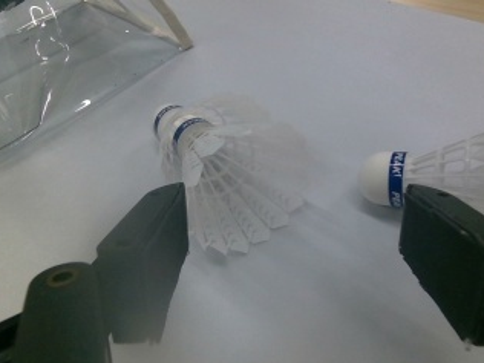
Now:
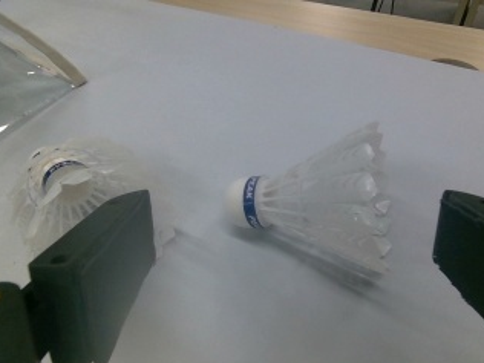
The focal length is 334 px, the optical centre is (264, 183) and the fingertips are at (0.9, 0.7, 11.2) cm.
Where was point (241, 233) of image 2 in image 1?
[371, 210]
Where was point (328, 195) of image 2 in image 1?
out of view
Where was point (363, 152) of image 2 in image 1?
out of view
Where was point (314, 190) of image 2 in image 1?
out of view
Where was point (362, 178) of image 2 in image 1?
out of view
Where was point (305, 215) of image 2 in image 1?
[472, 195]
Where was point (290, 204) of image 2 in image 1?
[450, 183]
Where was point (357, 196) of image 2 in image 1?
out of view
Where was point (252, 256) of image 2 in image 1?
[384, 234]
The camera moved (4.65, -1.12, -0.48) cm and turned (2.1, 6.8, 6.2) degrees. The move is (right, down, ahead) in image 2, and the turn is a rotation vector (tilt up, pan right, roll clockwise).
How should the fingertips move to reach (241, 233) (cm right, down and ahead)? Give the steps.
Match in image 1: (371, 210)
Lens distortion: small
With the camera's turn undone = (371, 210) rotated by (-2.1, -6.8, -6.2) degrees = (332, 212)
Disparity in x = 332 - 241 = 91 px
Pixels from centre = 332 - 264 = 68 px
Depth = (focal length * move right - pixels from centre * move ahead) / disparity = (334 * 4.65 - 68 * (-0.48)) / 91 = (1553.1 - (-32.64)) / 91 = 1585.74 / 91 = 17.4 cm
Right of the camera = (x - centre x) * depth / focal length = (241 - 264) * 17.4 / 334 = -1.2 cm
Down from the camera = (y - centre y) * depth / focal length = (233 - 183) * 17.4 / 334 = 2.6 cm
Offset = (right, down, depth) - fingertips = (-1.2, 2.6, 17.4) - (0.9, 0.7, 11.2) = (-2.1, 1.9, 6.2) cm
Between the fingers? no
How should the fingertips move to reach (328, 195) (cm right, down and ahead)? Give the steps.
Match in image 1: out of view, so can't triangulate
Estimated depth ~ 13.1 cm
Right of the camera = (x - centre x) * depth / focal length = (328 - 264) * 13.1 / 334 = 2.5 cm
Down from the camera = (y - centre y) * depth / focal length = (195 - 183) * 13.1 / 334 = 0.5 cm
Offset = (right, down, depth) - fingertips = (2.5, 0.5, 13.1) - (0.9, 0.7, 11.2) = (1.6, -0.2, 1.9) cm
Between the fingers? no
